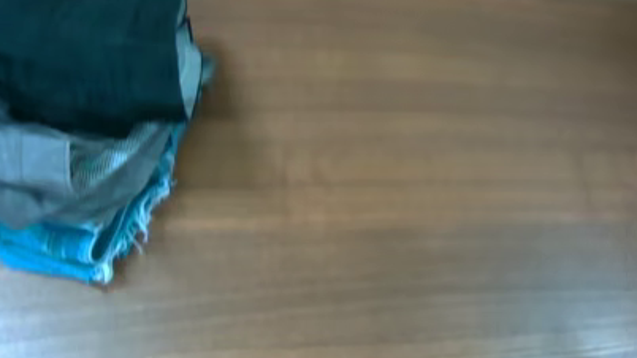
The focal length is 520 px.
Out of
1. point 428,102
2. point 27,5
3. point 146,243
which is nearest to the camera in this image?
point 27,5

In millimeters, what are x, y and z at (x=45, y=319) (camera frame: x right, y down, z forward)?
(-234, 121, 451)

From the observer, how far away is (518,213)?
577 mm

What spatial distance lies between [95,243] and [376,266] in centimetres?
26.0

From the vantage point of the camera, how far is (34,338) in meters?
0.442

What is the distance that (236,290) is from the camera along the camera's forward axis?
1.597 feet

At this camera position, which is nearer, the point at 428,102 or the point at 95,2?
the point at 95,2

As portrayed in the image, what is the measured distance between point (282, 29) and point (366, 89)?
13.1 cm

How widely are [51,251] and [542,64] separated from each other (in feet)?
2.074

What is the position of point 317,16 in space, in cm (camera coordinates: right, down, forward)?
(0.0, -20.8, 67.6)

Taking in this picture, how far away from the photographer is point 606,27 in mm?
762

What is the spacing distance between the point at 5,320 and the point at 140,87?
0.766ft

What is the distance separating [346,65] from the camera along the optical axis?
2.111 feet

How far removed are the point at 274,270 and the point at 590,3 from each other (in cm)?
65.3

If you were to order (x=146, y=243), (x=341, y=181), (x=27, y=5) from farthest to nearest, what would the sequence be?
(x=341, y=181) → (x=146, y=243) → (x=27, y=5)

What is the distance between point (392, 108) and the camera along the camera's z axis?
62.2 centimetres

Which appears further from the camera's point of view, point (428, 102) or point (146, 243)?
point (428, 102)

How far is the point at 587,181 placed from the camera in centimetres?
61.4

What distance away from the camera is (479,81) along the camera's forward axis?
26.24 inches

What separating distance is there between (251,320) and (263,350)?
0.099 feet

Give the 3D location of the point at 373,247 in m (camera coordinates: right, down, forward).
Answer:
(0.057, 0.072, 0.529)

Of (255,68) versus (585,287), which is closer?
(585,287)

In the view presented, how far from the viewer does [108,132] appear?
1.425ft
